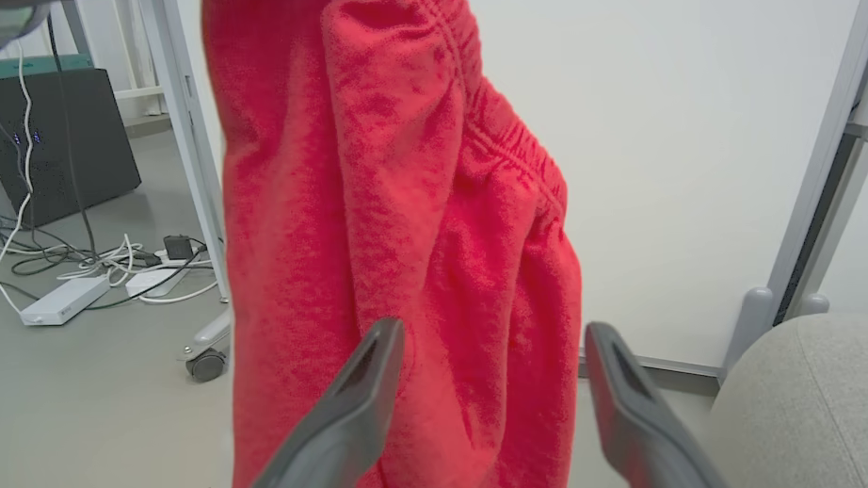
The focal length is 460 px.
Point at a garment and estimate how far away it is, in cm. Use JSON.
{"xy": [398, 192], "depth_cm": 10.9}
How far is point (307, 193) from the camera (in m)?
0.11
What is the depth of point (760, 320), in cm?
72.8
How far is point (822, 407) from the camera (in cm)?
34.2
